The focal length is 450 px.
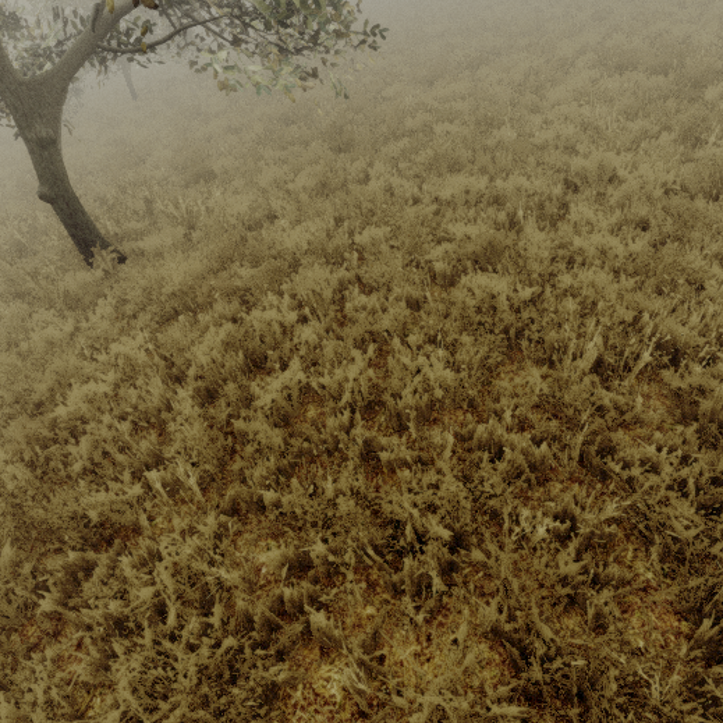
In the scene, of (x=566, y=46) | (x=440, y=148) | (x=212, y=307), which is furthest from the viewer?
(x=566, y=46)

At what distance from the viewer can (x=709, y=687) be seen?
1.96 m

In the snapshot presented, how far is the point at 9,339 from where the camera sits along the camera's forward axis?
19.2 feet

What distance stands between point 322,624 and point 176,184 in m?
9.53

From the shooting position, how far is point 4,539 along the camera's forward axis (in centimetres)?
343

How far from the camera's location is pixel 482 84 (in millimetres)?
10653

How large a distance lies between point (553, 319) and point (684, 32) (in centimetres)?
1093

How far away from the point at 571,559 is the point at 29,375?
212 inches

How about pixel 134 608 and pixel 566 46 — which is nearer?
pixel 134 608

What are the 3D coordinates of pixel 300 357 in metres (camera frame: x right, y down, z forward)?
(-0.62, -0.06, 4.44)

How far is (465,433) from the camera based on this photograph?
3.65 metres

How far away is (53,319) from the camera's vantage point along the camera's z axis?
19.0 feet

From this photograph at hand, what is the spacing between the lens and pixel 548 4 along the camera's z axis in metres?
16.9

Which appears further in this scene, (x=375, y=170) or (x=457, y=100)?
(x=457, y=100)

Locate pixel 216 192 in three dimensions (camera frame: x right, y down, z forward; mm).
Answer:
(-2632, -3074, 7773)

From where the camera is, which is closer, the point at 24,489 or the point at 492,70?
the point at 24,489

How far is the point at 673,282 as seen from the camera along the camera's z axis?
4.11m

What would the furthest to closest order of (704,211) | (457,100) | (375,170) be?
(457,100) → (375,170) → (704,211)

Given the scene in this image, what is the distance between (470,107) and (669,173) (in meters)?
5.20

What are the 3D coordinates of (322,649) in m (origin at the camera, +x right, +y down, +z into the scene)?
(-0.25, 1.74, 2.82)

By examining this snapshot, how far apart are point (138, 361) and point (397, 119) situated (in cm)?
798

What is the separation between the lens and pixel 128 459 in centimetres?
377

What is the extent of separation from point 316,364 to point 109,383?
81.4 inches
